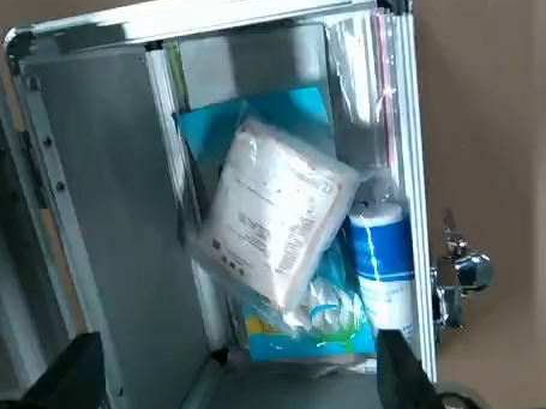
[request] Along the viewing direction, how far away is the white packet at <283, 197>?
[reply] 0.263 m.
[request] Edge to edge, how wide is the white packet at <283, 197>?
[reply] 0.075 m.
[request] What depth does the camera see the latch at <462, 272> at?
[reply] 0.189 m.
